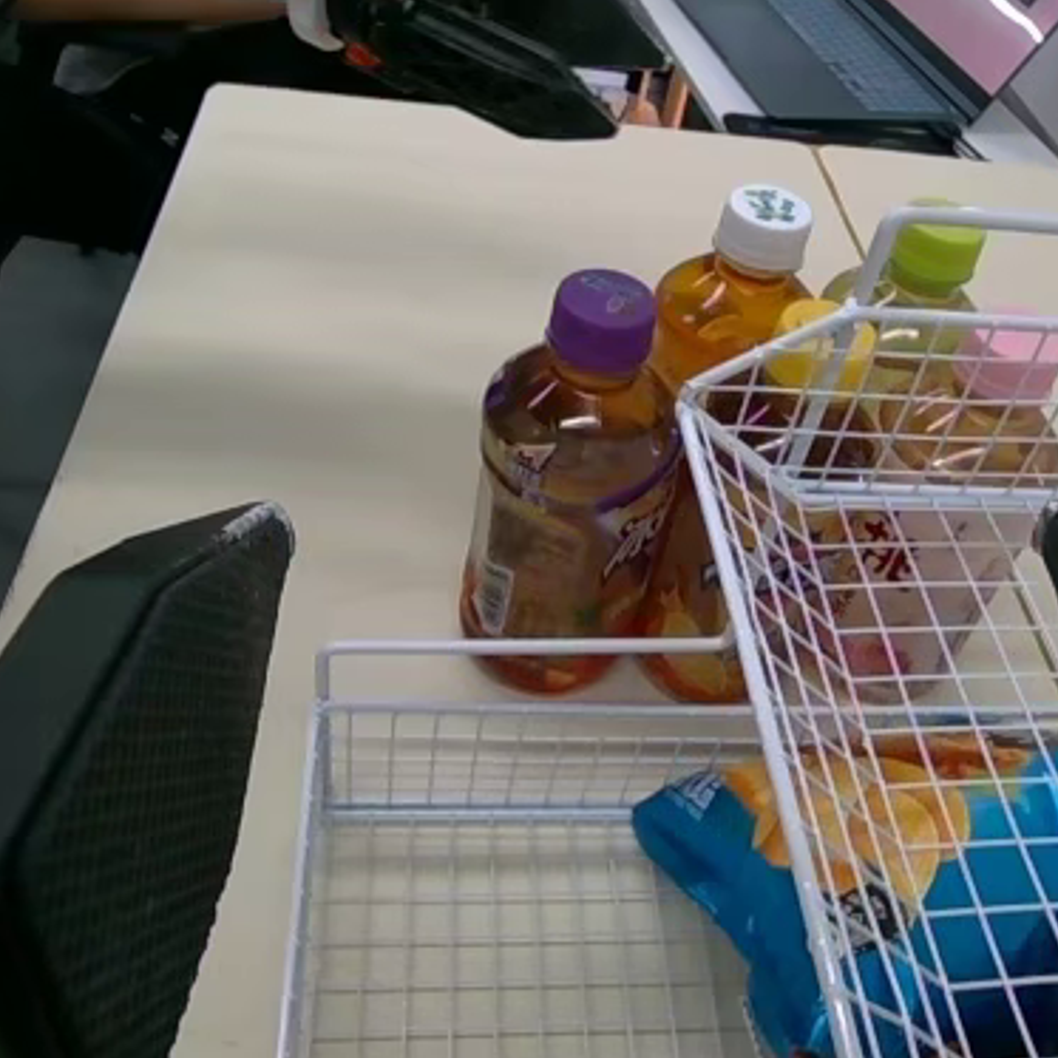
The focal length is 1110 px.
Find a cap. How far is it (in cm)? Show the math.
Position in the image: (599, 330)
Edge pixels: (551, 309), (654, 332)
Span in the image = sqrt((654 - 551)^2 + (332 - 309)^2) = 106 px
Physical span: about 2.8 cm
Distance from the camera = focal length * physical span / span in the image = 1110 * 2.8 / 106 = 29.3 cm
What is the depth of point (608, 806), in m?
0.35
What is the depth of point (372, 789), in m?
0.34
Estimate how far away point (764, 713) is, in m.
0.18
